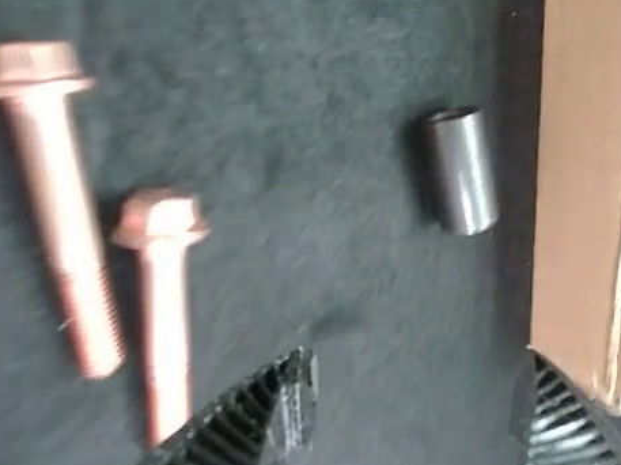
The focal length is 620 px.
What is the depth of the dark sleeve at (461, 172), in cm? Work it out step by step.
True size ≈ 2.0 cm
Edges: (433, 177), (491, 167)
Apparent size = √((491 − 433)² + (177 − 167)²) = 59 px
Depth = focal length × true size ÷ apparent size = 620 × 2.0 ÷ 59 = 21.0 cm
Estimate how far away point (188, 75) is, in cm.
17.1
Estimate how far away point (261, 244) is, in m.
0.194
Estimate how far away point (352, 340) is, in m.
0.223
